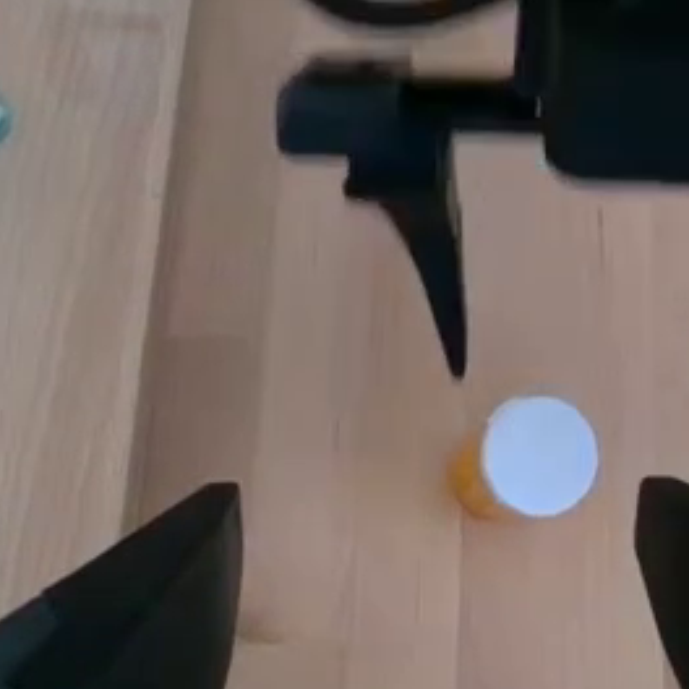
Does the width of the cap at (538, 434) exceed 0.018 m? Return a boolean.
true

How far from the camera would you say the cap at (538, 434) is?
31.7 cm

